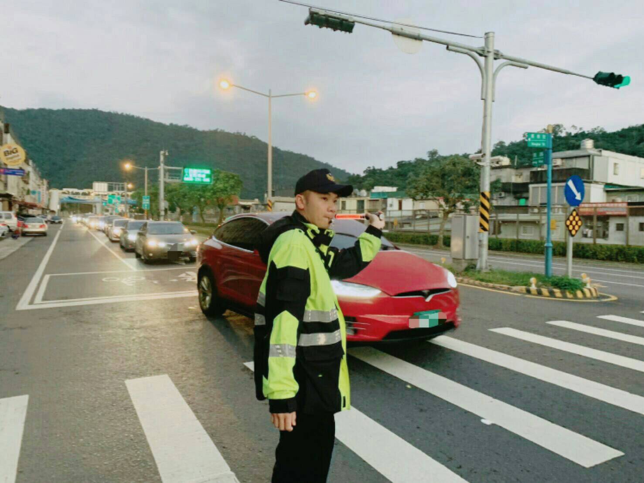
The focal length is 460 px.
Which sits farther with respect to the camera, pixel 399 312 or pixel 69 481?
pixel 399 312

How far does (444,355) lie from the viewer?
564 centimetres

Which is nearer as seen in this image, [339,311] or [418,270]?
[339,311]

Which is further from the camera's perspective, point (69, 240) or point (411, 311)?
point (69, 240)

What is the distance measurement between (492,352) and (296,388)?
449 centimetres

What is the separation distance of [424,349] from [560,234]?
96.2ft

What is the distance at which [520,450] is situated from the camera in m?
3.33

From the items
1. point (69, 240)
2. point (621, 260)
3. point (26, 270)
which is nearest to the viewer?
point (26, 270)

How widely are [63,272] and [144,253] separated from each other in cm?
283

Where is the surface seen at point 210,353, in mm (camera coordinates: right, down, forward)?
(-1373, 1381, 5688)

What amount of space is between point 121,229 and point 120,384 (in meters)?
20.3

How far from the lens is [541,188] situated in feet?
162

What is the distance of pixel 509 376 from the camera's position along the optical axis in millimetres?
4933

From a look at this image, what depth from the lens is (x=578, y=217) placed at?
11872mm

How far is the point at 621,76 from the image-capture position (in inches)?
478

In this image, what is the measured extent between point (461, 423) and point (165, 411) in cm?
251

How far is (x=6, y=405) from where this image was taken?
4.13 m

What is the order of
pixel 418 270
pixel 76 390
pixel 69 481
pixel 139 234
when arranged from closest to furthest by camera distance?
1. pixel 69 481
2. pixel 76 390
3. pixel 418 270
4. pixel 139 234

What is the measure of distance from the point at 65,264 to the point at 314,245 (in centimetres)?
1668

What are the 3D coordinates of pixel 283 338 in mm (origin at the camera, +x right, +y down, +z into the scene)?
(-168, 423, 2027)

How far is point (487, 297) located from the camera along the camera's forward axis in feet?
33.0

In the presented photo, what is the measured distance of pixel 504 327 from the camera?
7198 mm

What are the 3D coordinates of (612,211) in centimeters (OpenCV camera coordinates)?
(1834, -188, 2919)
